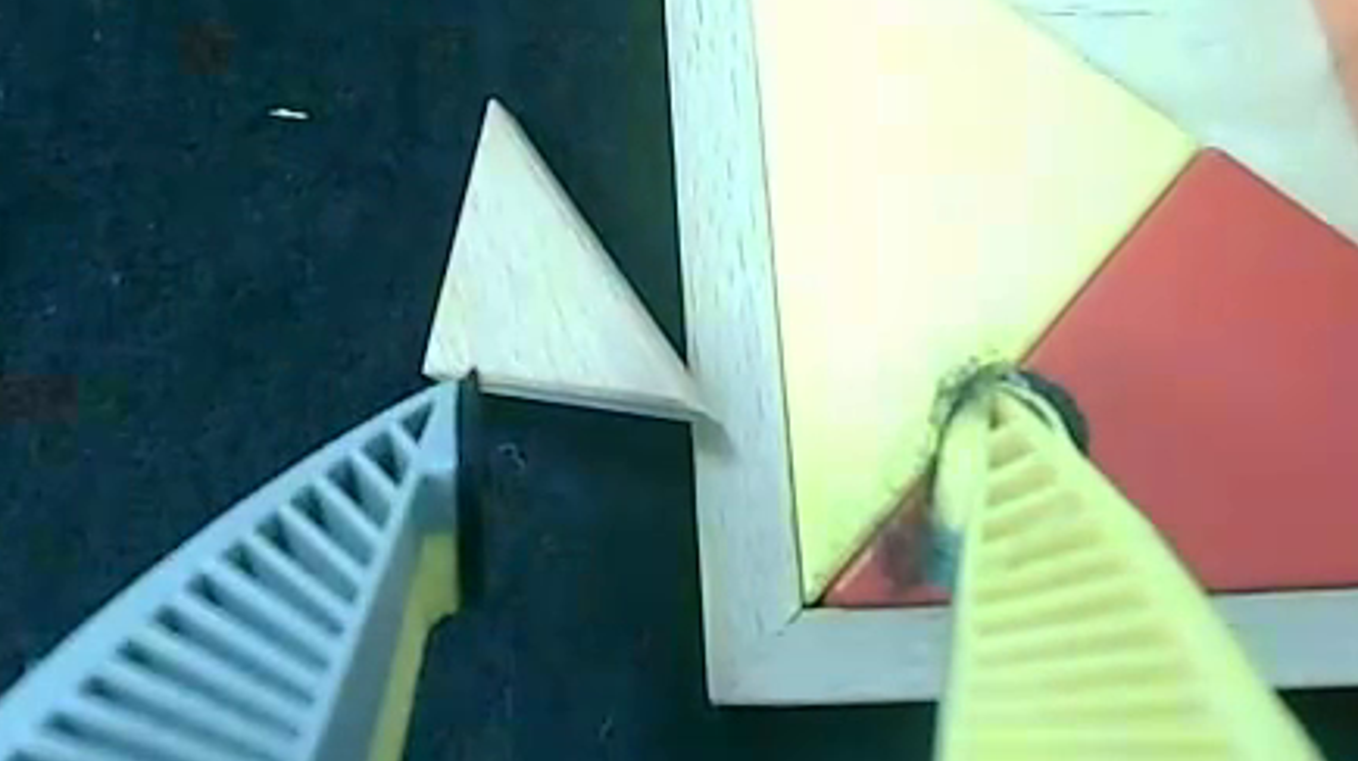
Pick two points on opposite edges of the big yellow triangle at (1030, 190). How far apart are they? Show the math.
True span ≈ 4.5 cm
Endpoints: (772, 212), (1173, 178)
Span in the image = √((1173 − 772)² + (212 − 178)²) = 402 px
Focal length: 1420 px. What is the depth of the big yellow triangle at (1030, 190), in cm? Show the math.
Depth = focal length × true span ÷ span in the image = 1420 × 4.5 ÷ 402 = 15.9 cm
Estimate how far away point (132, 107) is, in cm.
18.1
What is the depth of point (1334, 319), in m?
0.152
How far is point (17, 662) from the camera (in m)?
0.159
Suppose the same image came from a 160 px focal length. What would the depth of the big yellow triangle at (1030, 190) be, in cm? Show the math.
Depth = focal length × true span ÷ span in the image = 160 × 4.5 ÷ 402 = 1.8 cm
